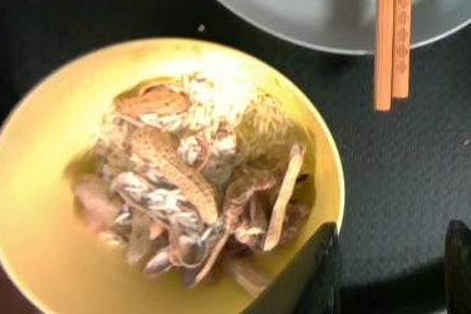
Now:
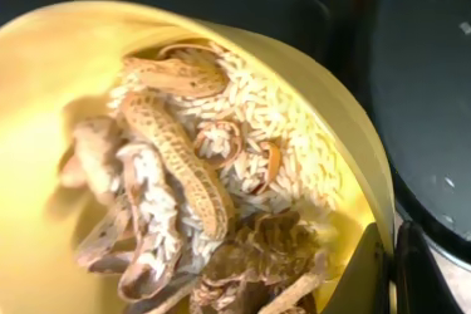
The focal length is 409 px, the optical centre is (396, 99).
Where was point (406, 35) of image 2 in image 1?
[38, 19]
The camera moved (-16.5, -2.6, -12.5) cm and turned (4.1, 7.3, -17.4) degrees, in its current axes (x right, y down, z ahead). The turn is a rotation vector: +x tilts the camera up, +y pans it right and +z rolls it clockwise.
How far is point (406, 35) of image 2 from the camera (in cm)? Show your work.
Same point in image 1: (38, 19)
Lens distortion: too large to triangulate
Estimated depth ~ 28.1 cm
